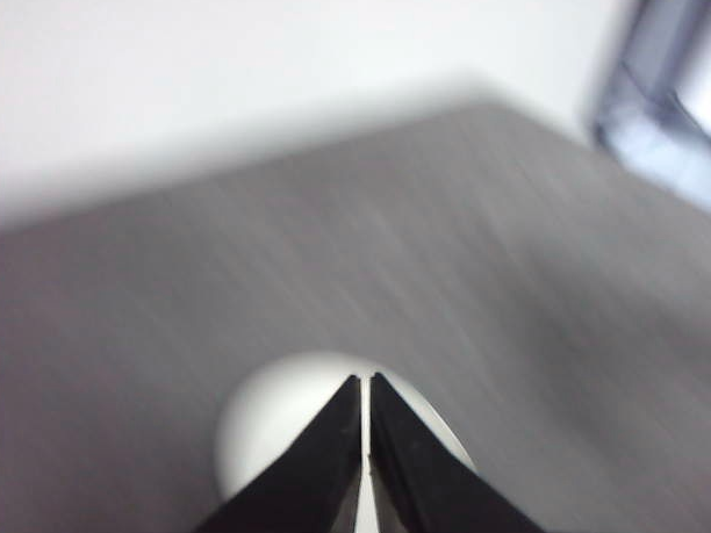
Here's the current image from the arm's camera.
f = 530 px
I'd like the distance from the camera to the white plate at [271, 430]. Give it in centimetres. It's about 48.4 centimetres away.
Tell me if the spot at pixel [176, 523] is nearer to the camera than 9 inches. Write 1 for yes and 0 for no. 0
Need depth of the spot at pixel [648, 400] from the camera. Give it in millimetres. Estimated at 575 millimetres.
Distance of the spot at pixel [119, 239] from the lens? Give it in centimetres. Close to 65.9 centimetres.
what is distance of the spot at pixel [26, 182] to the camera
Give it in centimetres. Its depth is about 65.2 centimetres.
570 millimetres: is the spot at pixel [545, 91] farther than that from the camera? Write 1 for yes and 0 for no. 1
